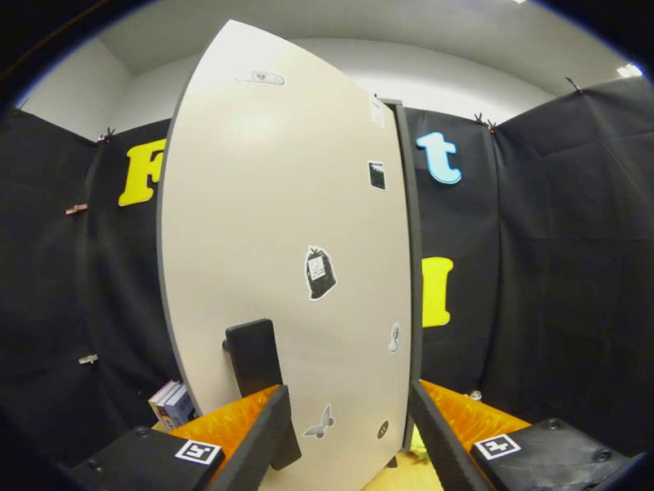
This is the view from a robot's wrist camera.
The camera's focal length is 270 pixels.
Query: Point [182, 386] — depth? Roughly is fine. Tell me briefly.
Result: Approximately 55 cm.
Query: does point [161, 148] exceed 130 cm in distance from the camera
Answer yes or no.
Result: No
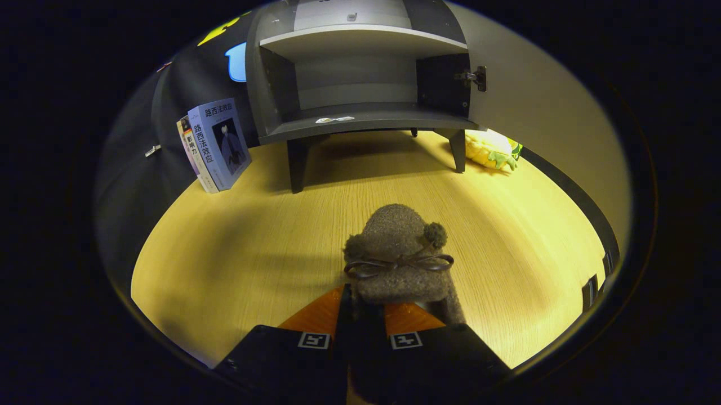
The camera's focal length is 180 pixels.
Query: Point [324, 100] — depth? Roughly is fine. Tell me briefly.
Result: Approximately 42 cm.
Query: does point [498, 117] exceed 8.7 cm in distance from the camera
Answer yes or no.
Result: Yes
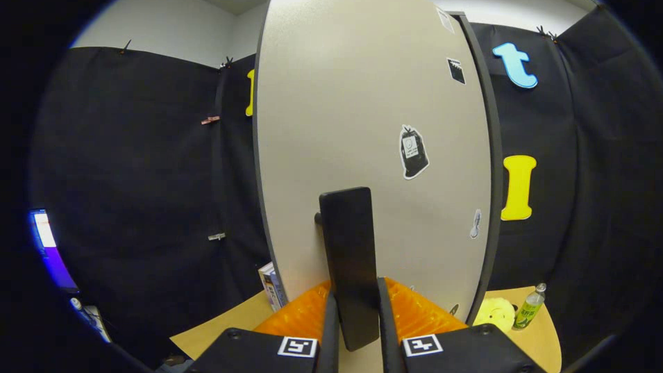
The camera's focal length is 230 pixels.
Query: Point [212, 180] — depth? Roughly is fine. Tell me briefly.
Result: Approximately 100 cm.
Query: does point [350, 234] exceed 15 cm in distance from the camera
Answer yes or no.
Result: No
